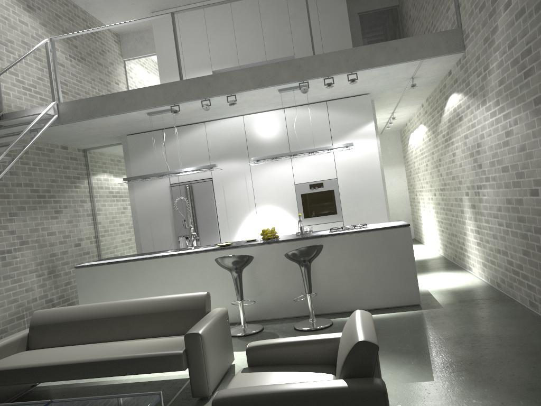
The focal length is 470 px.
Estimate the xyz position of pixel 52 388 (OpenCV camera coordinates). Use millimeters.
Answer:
(-2058, 1744, 4413)

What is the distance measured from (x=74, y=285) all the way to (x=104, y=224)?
1346 millimetres

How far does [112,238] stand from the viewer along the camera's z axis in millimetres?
8933

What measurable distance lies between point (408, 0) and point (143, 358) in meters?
8.37

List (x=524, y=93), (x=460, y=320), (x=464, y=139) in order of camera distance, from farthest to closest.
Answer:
(x=464, y=139) > (x=460, y=320) > (x=524, y=93)

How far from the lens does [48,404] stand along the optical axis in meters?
3.30

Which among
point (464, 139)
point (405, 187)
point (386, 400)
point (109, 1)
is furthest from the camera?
point (405, 187)

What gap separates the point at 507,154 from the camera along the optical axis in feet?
15.9

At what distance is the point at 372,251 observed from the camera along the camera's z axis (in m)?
5.66

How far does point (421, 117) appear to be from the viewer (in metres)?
9.39

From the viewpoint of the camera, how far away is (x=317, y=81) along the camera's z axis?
631cm

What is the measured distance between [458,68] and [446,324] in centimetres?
347

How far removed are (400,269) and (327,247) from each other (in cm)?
90

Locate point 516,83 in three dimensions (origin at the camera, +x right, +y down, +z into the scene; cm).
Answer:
(230, -111, 438)

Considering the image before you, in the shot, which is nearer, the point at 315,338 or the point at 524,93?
the point at 315,338

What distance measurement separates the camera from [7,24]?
24.0ft

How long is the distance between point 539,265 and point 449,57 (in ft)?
9.73

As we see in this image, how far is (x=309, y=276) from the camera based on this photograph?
530 centimetres

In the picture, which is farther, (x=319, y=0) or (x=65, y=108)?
(x=319, y=0)

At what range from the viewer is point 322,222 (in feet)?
25.1

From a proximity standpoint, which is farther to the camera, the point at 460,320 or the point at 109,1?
the point at 109,1

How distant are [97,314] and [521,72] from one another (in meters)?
4.49

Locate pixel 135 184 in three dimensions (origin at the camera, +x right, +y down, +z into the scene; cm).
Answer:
(-235, -32, 815)
